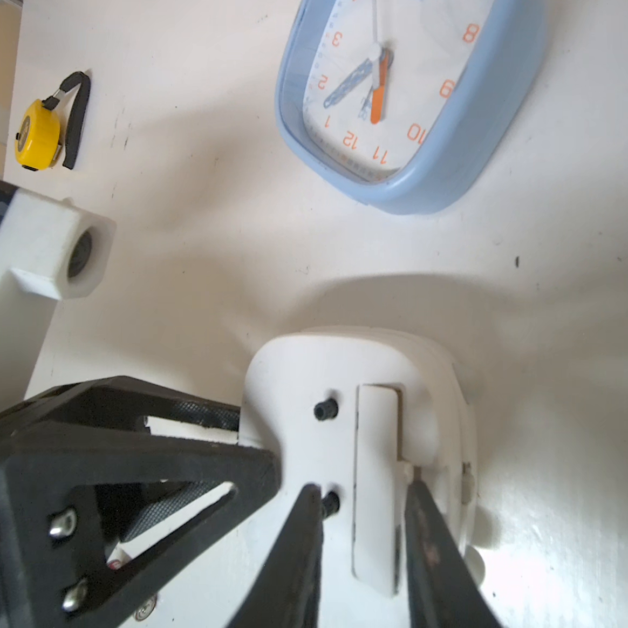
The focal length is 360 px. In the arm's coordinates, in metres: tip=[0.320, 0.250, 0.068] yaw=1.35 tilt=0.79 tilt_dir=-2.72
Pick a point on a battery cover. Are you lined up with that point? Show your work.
Battery cover: at (376, 458)
Going straight down, the gripper lands at: (393, 480)
Gap right in the image ≈ -0.006 m
Gap up in the image ≈ 0.006 m
Image right, in the arm's axes = (cos(yaw), sin(yaw)) = (cos(1.35), sin(1.35)) = (0.219, 0.976)
Image up, in the arm's axes = (-sin(yaw), cos(yaw)) = (-0.976, 0.219)
Move = gap right · image right + gap up · image up = -0.006 · (0.219, 0.976) + 0.006 · (-0.976, 0.219) = (-0.007, -0.005) m
Goal = tip + move = (0.320, 0.250) + (-0.007, -0.005) = (0.313, 0.245) m
Distance to move = √((-0.007)² + (-0.005)²) = 0.009 m
Lined up (within 0.02 m)? 0.009 < 0.02, so yes
